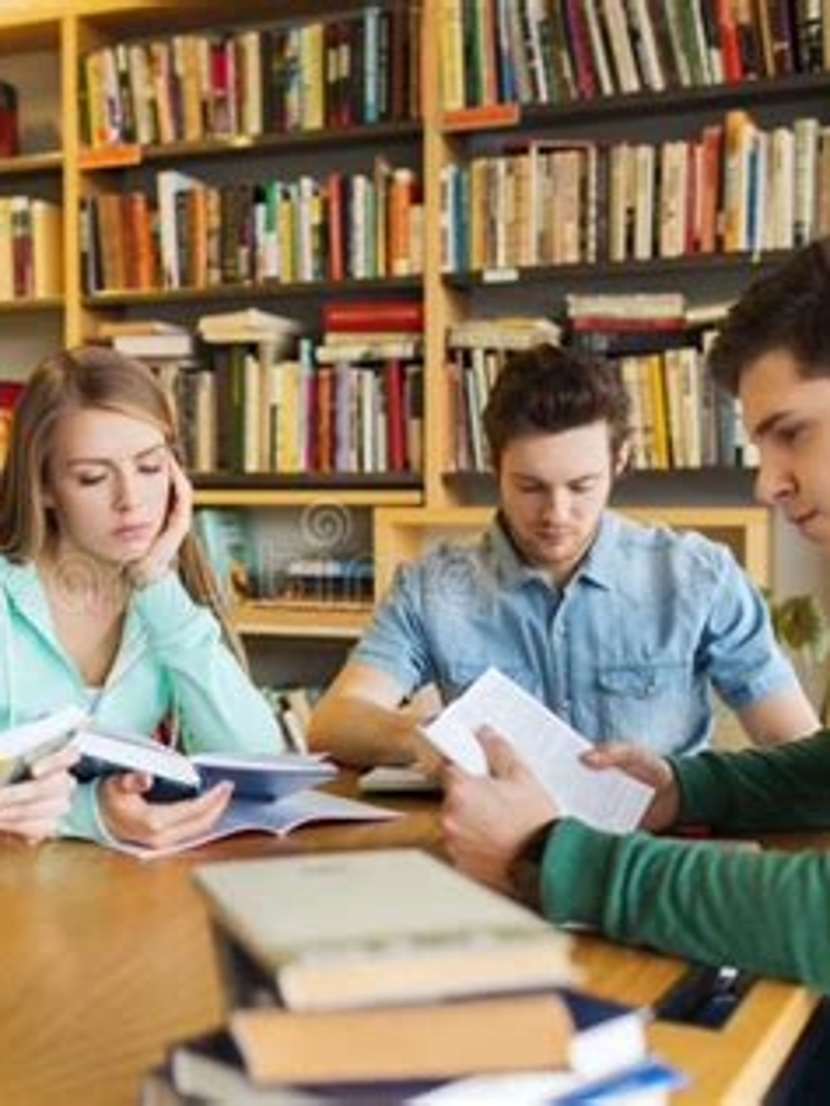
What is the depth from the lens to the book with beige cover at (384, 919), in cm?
58.0
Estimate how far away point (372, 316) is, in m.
3.605
